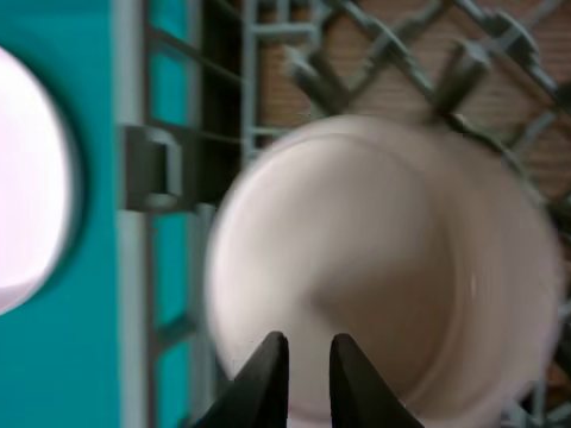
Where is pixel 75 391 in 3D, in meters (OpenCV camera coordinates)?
(-0.147, 0.125, 0.277)

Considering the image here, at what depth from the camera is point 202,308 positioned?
17.4cm

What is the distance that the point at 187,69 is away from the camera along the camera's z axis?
0.535 feet

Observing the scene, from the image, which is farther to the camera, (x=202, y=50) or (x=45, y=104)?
(x=45, y=104)

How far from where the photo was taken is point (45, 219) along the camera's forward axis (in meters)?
0.266

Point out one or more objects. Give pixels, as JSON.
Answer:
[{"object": "pale bowl", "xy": [406, 238]}]

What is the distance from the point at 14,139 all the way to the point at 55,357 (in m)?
0.153

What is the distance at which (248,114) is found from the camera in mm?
206

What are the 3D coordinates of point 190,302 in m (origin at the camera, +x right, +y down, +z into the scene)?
(-0.042, 0.040, 0.175)

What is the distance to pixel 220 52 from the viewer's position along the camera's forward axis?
7.35 inches

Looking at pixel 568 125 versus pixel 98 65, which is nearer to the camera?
pixel 568 125

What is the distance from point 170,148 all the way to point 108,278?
0.149m

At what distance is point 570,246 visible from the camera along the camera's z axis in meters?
0.179

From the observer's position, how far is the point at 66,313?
10.75 inches

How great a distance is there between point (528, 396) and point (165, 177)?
20.0cm

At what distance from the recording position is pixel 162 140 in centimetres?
14.5

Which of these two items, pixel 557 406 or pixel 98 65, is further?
pixel 98 65
